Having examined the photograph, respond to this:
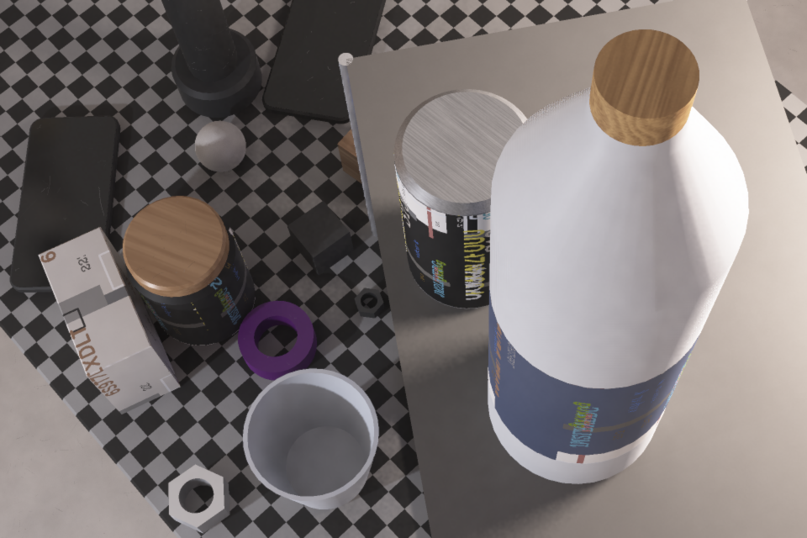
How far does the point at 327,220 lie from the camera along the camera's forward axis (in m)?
0.916

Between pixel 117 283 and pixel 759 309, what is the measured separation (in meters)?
0.432

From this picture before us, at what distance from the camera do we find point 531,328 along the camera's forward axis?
17.68 inches

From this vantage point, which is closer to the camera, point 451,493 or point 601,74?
point 601,74

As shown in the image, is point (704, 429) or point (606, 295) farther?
point (704, 429)

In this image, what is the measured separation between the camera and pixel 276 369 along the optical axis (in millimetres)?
886

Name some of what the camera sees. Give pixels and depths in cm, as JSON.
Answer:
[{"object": "block", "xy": [320, 238], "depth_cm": 91.0}, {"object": "ball", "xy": [220, 146], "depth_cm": 94.3}]

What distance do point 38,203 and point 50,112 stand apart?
89 millimetres

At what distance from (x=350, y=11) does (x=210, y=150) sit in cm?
17.8

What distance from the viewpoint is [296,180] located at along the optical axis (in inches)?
38.14

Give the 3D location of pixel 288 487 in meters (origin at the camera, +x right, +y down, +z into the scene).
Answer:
(-0.080, 0.152, 0.851)

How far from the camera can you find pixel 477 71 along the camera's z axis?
71.9 centimetres

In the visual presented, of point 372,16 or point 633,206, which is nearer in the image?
point 633,206

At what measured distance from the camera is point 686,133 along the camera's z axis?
370 mm

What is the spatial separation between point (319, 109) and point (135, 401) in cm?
27.4

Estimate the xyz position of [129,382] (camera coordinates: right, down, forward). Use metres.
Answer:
(-0.191, 0.080, 0.859)

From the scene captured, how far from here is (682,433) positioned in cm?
62.6

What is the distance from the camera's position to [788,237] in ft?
2.183
